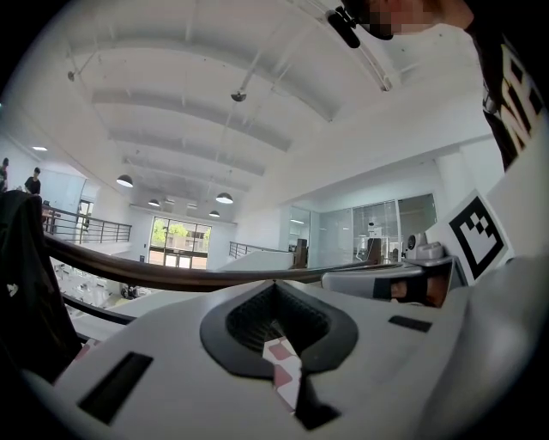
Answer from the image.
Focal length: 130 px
[request] Camera-to-spot at (376,229) range? In meters, please.
[reply] about 2.84 m
[request] Which of the spot at (165,174) and the spot at (309,116) is at the front, depth-wise?
[reply] the spot at (309,116)
[request] For this image, determine the depth of the spot at (297,265). In meters, please.
[reply] about 2.38 m
[request] Which is farther from the spot the photo was taken from, the spot at (251,277) or the spot at (287,172)?
[reply] the spot at (287,172)
[request] Tell me the distance from the camera to the spot at (332,185). In meters, please.
[reply] about 2.14 m
